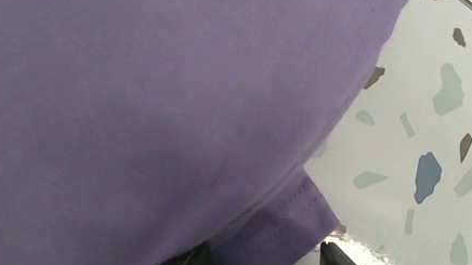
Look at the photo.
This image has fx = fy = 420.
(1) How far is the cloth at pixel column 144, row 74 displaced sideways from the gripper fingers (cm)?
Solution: Left: 3.4 cm.
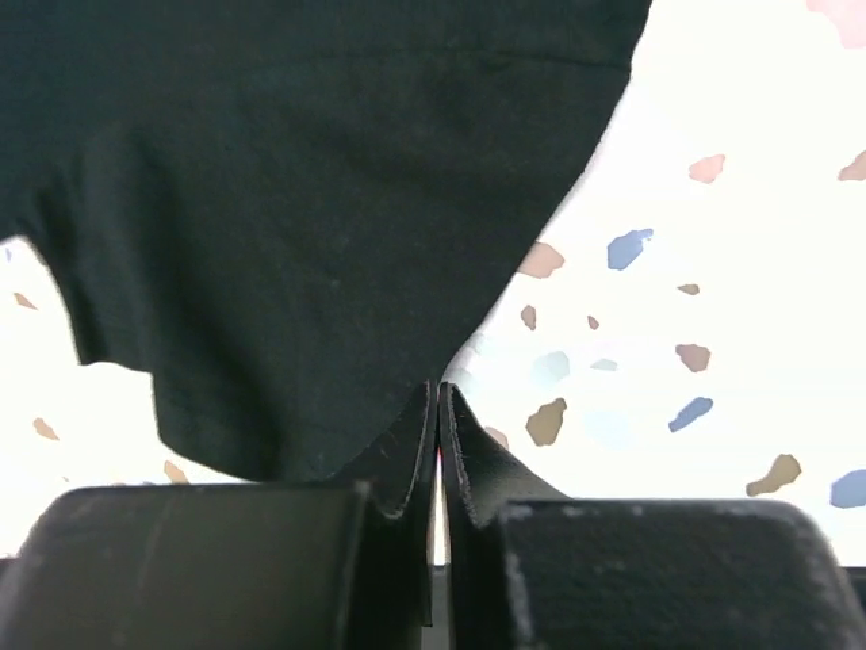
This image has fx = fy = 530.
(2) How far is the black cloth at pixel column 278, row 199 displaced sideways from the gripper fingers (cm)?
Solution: Left: 5.6 cm.
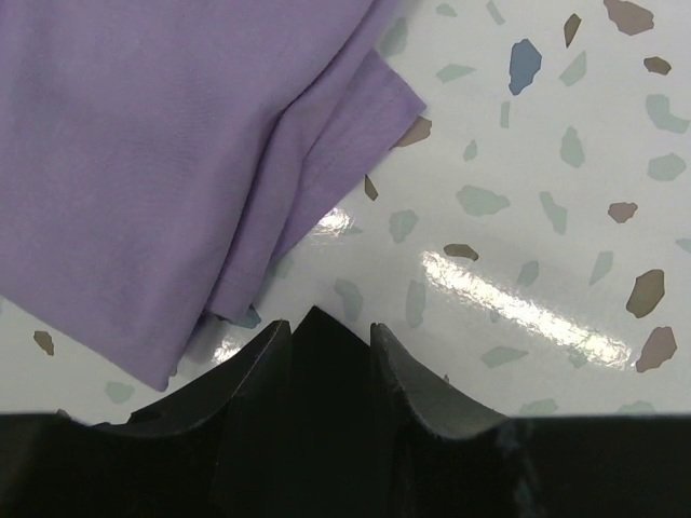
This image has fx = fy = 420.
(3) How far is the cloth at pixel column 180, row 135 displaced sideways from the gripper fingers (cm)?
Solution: Left: 5.5 cm.
